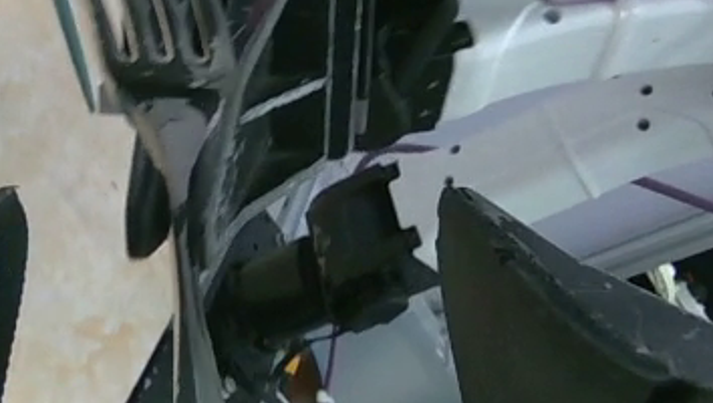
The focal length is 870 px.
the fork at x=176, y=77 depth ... 18 cm
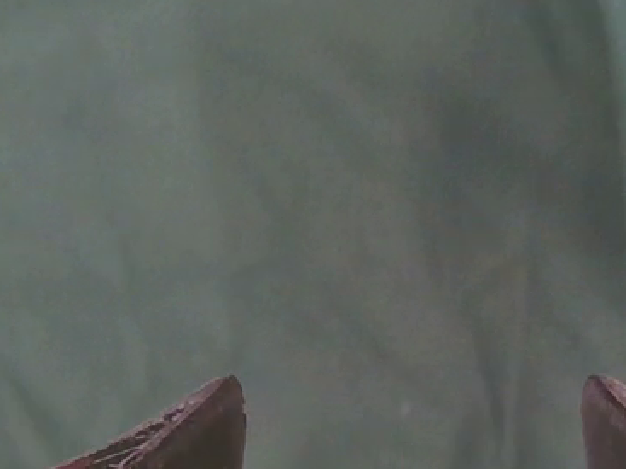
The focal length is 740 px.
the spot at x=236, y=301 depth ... 25 cm
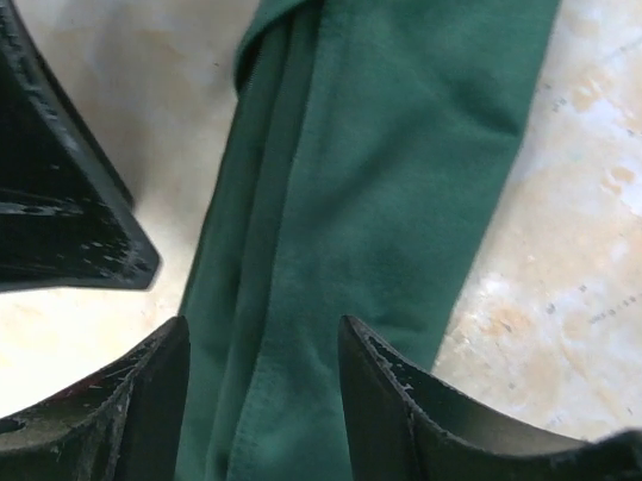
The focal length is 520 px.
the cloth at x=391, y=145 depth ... 16 cm
